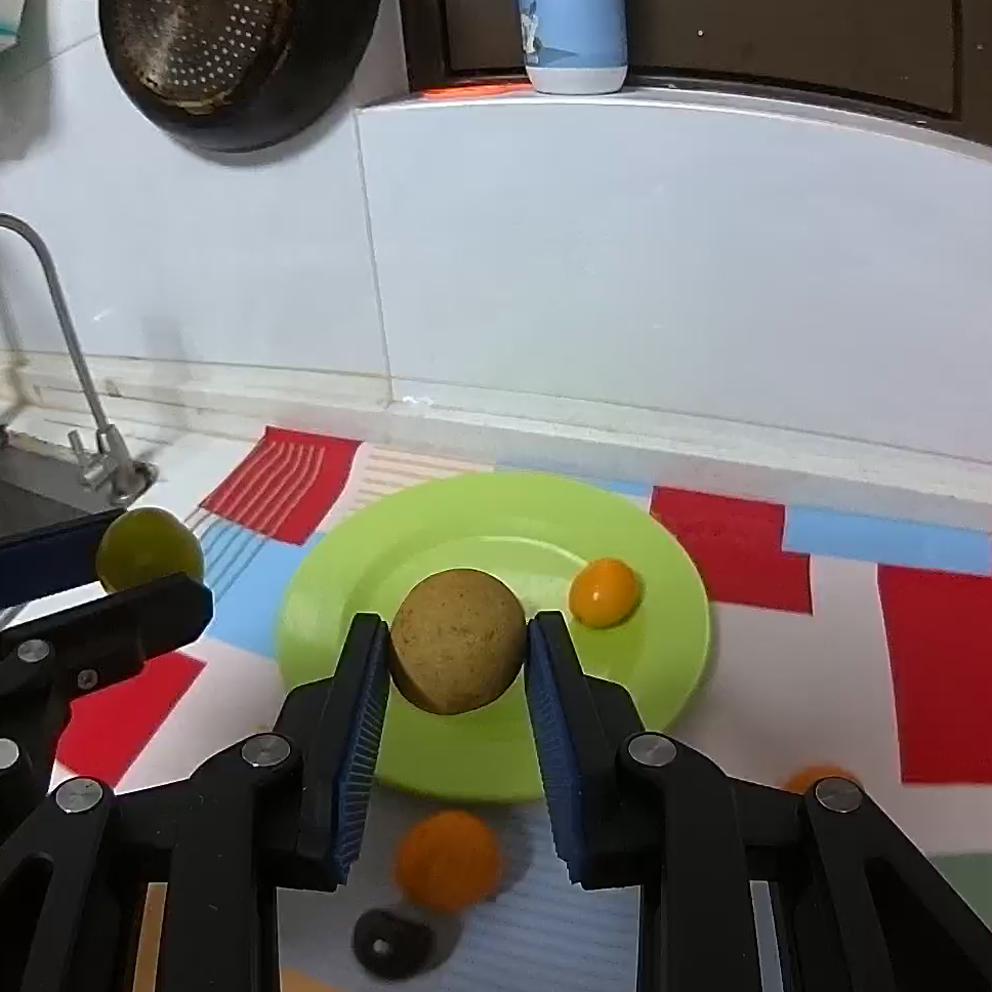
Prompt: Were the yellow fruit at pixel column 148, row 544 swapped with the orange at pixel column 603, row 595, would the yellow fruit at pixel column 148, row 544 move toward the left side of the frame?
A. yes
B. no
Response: B

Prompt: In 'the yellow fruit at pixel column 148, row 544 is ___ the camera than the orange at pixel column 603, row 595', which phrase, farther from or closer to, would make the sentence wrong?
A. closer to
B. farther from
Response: B

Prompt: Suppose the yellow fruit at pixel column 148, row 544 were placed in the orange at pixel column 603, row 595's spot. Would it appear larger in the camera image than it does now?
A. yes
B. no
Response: B

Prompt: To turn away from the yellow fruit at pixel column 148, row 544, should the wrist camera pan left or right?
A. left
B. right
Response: B

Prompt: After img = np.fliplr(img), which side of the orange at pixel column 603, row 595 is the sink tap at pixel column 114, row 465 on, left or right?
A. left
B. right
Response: B

